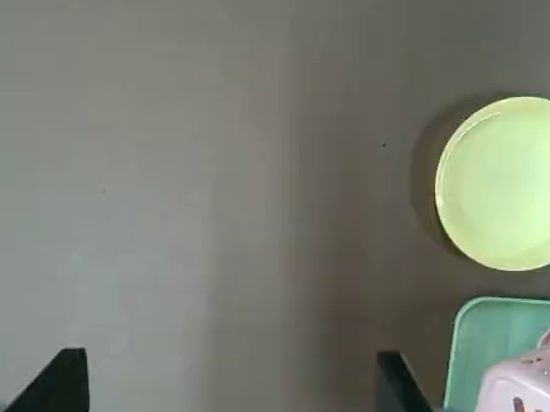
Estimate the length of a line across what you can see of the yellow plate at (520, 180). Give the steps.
Physical span ≈ 18.4 cm
Opposite edges: (520, 97), (520, 270)
Span in the image = 270 - 97 = 173 px
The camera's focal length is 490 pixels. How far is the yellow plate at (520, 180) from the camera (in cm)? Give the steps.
Distance = focal length · physical span / span in the image = 490 · 18.4 / 173 = 52.1 cm
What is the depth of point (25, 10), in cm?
49.5
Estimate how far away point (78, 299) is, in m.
0.53
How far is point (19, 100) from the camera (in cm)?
50.4
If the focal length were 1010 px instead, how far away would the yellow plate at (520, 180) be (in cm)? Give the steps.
Distance = focal length · physical span / span in the image = 1010 · 18.4 / 173 = 107.4 cm
